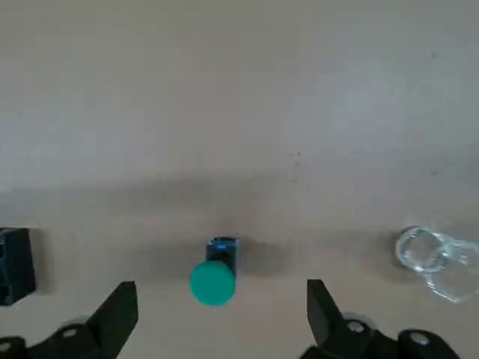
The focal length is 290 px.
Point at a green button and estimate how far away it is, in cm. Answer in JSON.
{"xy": [212, 282], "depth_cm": 23.9}
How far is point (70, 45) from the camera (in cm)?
30.4
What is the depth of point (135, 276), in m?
0.32
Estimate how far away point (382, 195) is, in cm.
28.8
